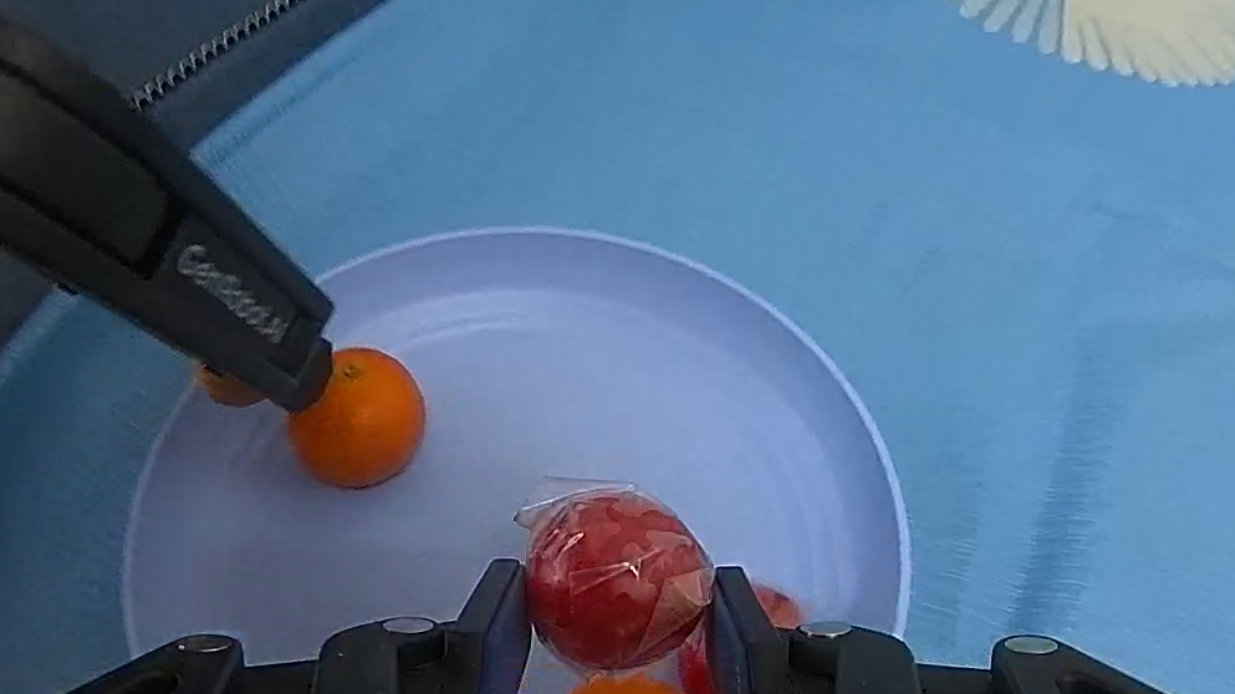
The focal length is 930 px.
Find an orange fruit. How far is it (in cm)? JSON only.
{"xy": [361, 435], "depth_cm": 23.5}
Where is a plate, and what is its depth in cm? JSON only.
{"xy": [554, 351], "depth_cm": 27.4}
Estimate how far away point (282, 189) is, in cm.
32.0
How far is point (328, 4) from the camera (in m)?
0.377
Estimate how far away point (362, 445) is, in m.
0.235
